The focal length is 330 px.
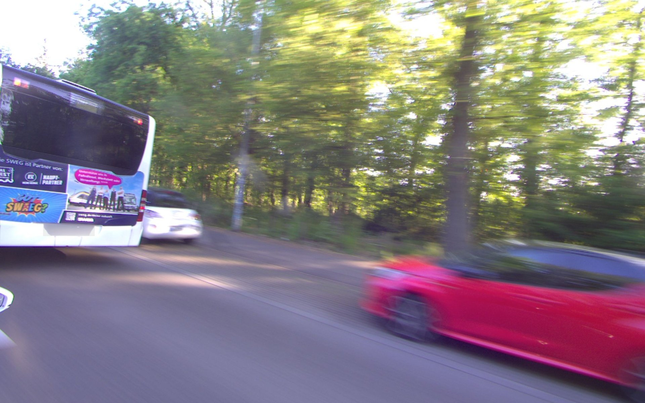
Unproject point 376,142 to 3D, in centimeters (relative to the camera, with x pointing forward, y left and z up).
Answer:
(1059, -168, 210)

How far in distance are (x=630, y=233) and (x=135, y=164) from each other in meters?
10.2

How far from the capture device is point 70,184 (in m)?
4.70

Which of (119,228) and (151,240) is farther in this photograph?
(151,240)

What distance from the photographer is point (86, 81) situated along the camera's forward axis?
5.11 metres

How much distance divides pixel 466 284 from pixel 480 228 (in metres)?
15.1

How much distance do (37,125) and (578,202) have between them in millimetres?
11067

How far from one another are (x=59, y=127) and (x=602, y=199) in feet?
35.3

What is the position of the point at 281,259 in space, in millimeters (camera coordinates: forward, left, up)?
(8821, 1122, -1254)

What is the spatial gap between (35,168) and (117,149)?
3.51 feet

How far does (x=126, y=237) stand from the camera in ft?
18.0

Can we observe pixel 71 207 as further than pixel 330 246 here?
No

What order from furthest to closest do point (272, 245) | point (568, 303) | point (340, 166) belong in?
point (340, 166) > point (272, 245) > point (568, 303)

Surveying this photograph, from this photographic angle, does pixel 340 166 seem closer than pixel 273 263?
No

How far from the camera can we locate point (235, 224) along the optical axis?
1279cm

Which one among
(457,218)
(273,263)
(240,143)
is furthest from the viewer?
(240,143)

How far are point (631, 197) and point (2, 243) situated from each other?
11184 mm

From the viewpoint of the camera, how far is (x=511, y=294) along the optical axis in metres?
3.88

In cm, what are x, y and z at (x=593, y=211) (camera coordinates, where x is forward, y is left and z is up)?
(838, -682, -3)

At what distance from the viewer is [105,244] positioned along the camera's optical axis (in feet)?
17.0

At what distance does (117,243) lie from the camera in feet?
17.6

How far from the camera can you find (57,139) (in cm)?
451

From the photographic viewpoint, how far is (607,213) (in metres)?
7.58
